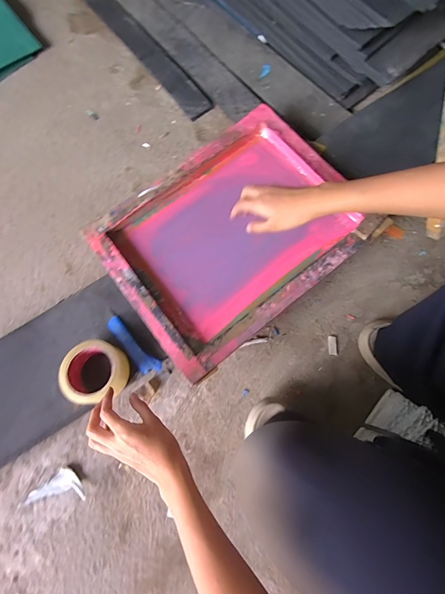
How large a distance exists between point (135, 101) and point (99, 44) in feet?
0.689

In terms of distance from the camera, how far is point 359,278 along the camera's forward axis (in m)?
0.644

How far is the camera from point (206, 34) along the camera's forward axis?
0.787 m

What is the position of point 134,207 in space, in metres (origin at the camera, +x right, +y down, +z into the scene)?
(-0.174, -0.177, 0.612)

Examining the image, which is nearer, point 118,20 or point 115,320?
point 115,320

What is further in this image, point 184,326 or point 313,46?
point 313,46

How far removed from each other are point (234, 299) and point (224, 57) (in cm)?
63.0

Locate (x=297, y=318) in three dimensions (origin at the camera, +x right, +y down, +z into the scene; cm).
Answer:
(15.3, 4.5, 63.0)

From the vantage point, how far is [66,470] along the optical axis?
0.551 metres

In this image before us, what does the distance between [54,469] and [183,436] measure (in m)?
0.232

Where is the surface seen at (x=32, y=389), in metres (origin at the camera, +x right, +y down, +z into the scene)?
(-0.337, 0.164, 0.550)

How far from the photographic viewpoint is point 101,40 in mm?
818

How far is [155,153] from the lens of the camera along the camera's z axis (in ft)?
2.416

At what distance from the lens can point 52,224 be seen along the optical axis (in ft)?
2.273

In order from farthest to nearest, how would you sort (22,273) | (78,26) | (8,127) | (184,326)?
1. (78,26)
2. (8,127)
3. (22,273)
4. (184,326)

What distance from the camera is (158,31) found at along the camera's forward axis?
810 mm

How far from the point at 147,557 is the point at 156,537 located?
1.21 inches

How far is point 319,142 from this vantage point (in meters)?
0.657

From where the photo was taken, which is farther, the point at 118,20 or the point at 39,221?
the point at 118,20

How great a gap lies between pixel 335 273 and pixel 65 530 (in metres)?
0.686

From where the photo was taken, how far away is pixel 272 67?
0.764 m

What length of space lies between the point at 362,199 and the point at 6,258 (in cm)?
70.2

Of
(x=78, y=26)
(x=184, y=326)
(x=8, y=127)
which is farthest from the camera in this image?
(x=78, y=26)
